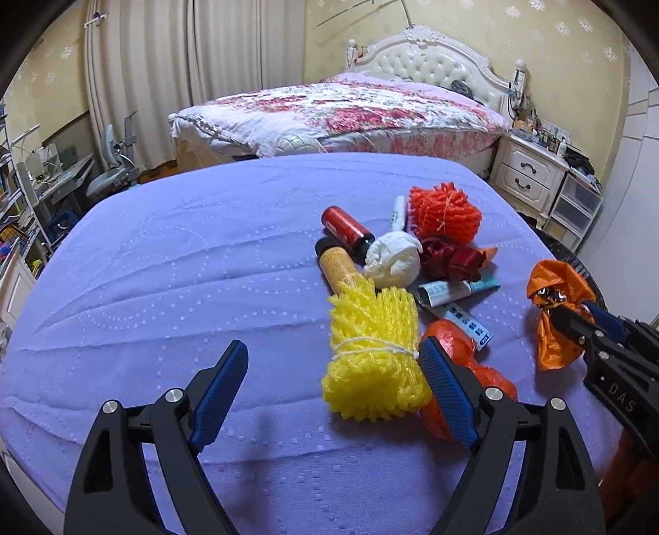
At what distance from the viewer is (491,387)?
69 mm

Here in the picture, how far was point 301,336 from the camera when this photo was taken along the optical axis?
161 millimetres

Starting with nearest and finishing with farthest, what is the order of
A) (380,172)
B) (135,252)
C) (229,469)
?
(229,469) < (135,252) < (380,172)

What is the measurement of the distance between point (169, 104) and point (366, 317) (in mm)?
2795

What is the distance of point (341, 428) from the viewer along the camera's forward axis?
0.120 m

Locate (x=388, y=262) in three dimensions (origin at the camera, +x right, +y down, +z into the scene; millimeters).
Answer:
(37, -10, 166)

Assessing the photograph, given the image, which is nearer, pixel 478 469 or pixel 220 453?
pixel 478 469

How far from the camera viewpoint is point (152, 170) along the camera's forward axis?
196.8cm

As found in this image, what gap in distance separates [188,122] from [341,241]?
1293 mm

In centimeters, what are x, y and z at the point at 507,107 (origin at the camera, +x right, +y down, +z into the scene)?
(135.2, -131.3, 126.7)

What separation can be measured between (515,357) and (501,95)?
7.166ft

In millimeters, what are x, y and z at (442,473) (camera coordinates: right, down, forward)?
(60, 108, 97)

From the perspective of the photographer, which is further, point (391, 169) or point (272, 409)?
point (391, 169)

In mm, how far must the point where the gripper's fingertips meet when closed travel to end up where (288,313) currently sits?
53

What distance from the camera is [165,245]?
0.227 metres

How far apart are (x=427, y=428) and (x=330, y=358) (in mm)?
72

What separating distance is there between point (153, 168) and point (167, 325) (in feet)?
9.097

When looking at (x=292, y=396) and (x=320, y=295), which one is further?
(x=320, y=295)

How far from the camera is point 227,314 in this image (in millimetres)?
170

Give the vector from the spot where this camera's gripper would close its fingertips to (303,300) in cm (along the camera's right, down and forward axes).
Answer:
(-2.1, -1.8, 5.0)

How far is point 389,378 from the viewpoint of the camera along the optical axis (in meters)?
0.101

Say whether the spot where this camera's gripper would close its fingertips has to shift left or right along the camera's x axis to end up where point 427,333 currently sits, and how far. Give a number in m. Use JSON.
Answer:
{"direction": "right", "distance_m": 0.054}

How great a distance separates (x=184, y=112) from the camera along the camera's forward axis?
117.4 centimetres

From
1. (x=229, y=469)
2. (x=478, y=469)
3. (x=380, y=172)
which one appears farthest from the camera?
(x=380, y=172)

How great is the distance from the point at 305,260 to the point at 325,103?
0.863 m

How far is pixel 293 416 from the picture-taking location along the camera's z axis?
125 mm

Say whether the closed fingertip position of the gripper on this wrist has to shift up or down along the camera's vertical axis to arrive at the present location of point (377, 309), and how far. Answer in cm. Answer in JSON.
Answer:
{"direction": "up", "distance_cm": 1.8}
